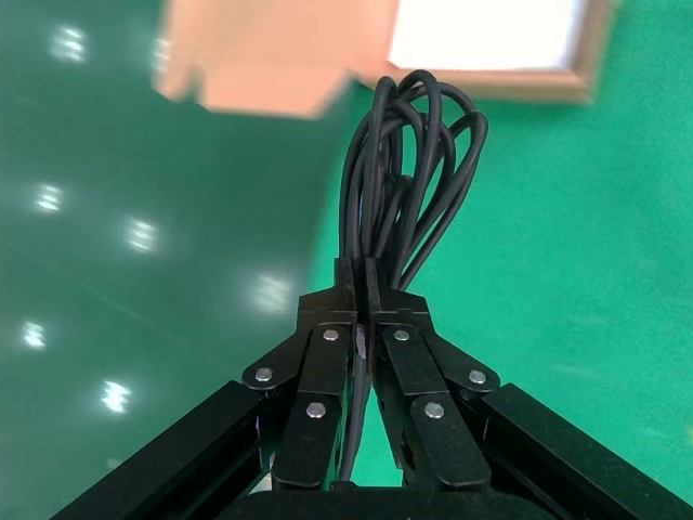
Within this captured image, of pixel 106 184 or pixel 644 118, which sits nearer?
pixel 644 118

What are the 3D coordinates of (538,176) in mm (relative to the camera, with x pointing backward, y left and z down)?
(-368, -148, -65)

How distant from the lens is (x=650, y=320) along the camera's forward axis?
0.338 metres

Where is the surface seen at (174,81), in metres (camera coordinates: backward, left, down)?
(-0.483, 0.178, -0.184)

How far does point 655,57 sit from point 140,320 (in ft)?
1.975

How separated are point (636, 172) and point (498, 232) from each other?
103 mm

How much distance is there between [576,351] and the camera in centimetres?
36.2

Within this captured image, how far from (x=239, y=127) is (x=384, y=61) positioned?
188 millimetres

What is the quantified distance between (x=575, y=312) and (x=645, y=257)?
6.1 centimetres

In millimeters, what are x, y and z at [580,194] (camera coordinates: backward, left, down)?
(-355, -174, -49)

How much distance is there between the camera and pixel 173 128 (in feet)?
1.819

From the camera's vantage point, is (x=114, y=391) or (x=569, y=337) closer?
(x=569, y=337)

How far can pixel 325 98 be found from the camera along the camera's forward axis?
39.8 cm

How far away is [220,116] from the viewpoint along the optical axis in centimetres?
51.9

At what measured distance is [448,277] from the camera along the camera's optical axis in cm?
40.8

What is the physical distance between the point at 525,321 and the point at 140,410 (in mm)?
512

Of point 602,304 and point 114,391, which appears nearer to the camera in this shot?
point 602,304

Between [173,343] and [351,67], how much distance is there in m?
0.394

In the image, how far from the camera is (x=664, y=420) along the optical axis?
0.336m

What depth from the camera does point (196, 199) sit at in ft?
1.793

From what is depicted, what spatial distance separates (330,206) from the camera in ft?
1.504
